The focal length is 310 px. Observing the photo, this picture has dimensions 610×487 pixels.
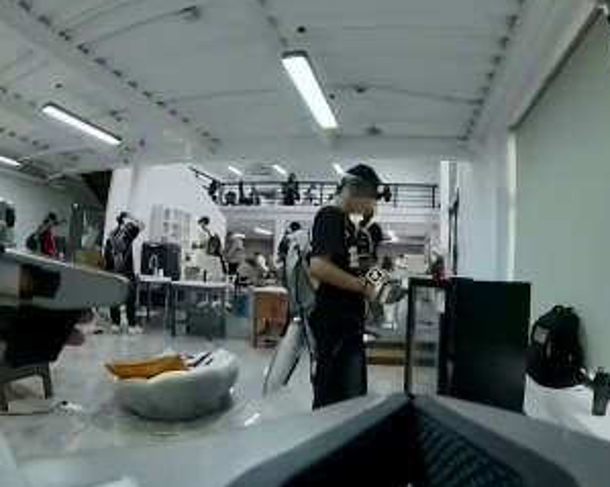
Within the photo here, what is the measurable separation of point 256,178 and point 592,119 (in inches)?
199.74

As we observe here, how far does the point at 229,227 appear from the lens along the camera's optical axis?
5.714m

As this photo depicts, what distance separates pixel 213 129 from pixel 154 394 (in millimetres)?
3570

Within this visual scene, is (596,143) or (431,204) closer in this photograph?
(596,143)

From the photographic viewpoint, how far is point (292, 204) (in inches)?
213.86

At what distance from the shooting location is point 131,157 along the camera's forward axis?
5.210 m

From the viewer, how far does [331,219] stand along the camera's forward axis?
1437 millimetres

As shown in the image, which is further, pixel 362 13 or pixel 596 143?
pixel 362 13

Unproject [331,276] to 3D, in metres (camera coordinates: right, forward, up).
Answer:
(0.111, 1.343, -0.141)

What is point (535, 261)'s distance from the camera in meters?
1.948

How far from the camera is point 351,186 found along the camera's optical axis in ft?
4.967

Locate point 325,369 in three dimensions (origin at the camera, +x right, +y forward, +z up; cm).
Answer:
(7.2, 137.9, -58.0)

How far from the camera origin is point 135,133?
14.873ft

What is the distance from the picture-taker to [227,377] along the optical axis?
2252mm

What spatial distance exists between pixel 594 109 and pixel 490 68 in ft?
4.443

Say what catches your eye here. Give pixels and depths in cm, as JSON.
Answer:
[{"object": "black cabinet", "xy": [484, 341], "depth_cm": 113.1}, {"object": "standing person", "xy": [343, 292], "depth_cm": 138.6}]

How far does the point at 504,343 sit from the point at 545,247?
1174mm

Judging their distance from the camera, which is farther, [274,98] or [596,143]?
[274,98]
